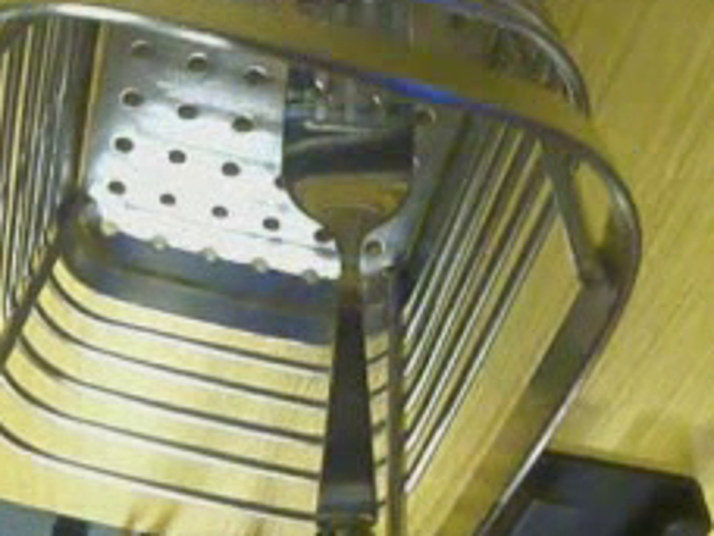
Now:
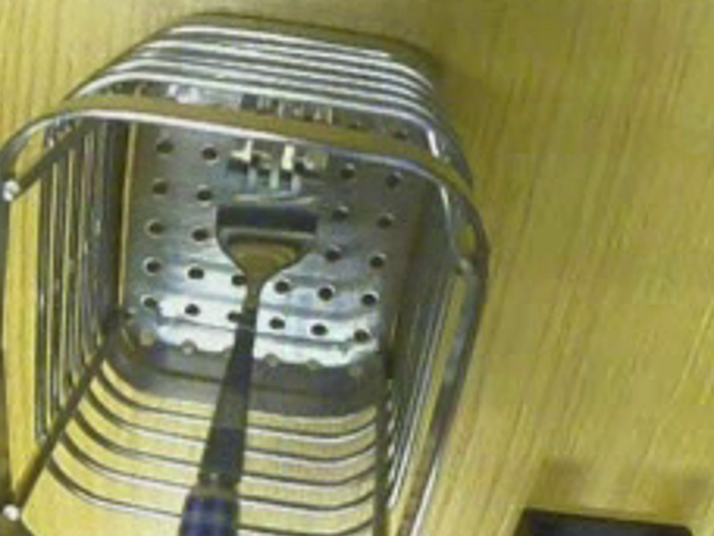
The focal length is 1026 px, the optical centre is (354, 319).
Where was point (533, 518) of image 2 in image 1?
[527, 460]
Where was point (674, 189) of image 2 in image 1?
out of view
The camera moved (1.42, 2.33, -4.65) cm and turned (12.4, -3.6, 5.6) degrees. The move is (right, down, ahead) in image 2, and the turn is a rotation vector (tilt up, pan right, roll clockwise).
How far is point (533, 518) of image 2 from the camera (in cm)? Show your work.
Match in image 1: (527, 460)
Lens distortion: too large to triangulate
Depth by eye ≈ 27.9 cm
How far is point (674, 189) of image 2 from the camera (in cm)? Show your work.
Match in image 1: out of view, so can't triangulate
Depth by eye ≈ 24.0 cm
